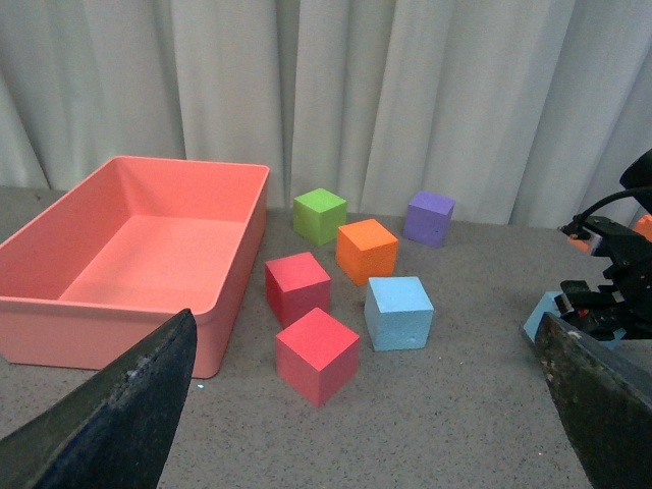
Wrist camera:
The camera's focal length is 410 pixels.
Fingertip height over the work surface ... 11 inches
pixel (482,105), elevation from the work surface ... 8 inches
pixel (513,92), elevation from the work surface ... 9 inches
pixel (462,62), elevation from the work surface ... 10 inches
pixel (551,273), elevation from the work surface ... 0 inches
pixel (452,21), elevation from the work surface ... 12 inches
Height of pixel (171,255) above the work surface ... 0 inches
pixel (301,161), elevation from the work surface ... 4 inches
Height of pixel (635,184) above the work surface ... 9 inches
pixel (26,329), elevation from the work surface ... 2 inches
